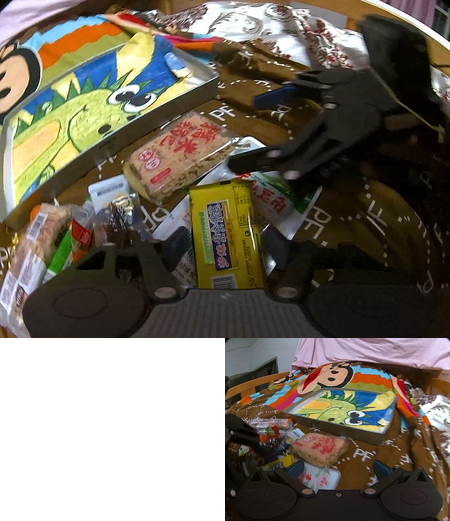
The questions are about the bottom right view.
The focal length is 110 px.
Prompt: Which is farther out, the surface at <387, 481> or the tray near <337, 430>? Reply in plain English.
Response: Measured from the camera, the farther of the surface at <387, 481> and the tray near <337, 430> is the tray near <337, 430>.

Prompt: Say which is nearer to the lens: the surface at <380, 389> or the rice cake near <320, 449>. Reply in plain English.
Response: From the camera's viewpoint, the closer of the surface at <380, 389> and the rice cake near <320, 449> is the rice cake near <320, 449>.

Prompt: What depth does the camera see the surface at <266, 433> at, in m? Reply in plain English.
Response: Along the camera's viewing axis, the surface at <266, 433> is 0.238 meters out.

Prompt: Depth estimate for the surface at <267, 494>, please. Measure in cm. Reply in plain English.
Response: From the viewpoint of this photo, the surface at <267, 494> is 4.2 centimeters away.

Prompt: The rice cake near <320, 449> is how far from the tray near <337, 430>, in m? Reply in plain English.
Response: The Euclidean distance from the tray near <337, 430> to the rice cake near <320, 449> measures 0.079 meters.

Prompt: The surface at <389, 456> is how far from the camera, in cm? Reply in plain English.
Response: Measured from the camera, the surface at <389, 456> is 15.4 centimeters away.

